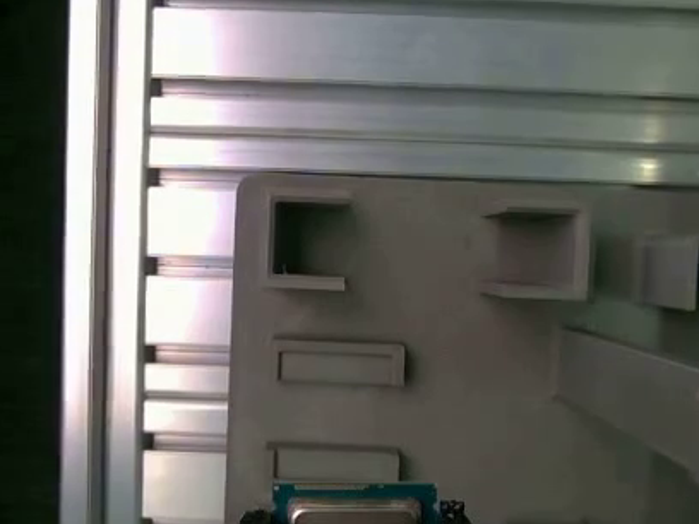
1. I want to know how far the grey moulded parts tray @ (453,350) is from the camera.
30.0cm
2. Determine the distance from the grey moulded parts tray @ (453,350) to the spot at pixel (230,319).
10.0cm
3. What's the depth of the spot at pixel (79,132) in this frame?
29.6cm
